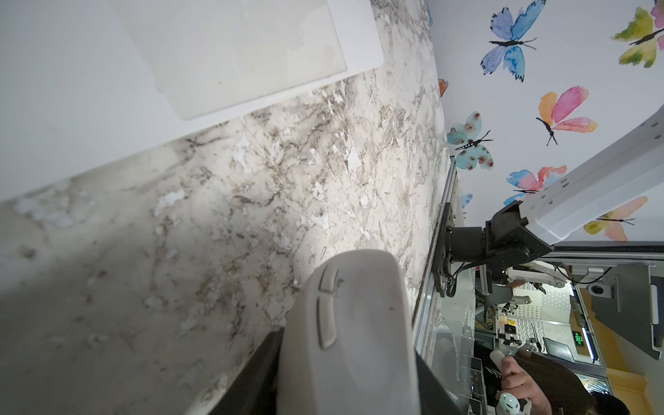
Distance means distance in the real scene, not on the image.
[INFO] distance between the spot at x=521, y=104 and the spot at x=563, y=234: 0.365 metres.
[INFO] the spot at x=321, y=138 vs the spot at x=264, y=305 closest: The spot at x=264, y=305.
[INFO] range to the spot at x=457, y=58: 0.555 metres.
[INFO] less depth (the spot at x=521, y=104 vs the spot at x=214, y=12): The spot at x=214, y=12.
[INFO] closer to camera (the spot at x=563, y=234 vs the spot at x=489, y=134): The spot at x=563, y=234.
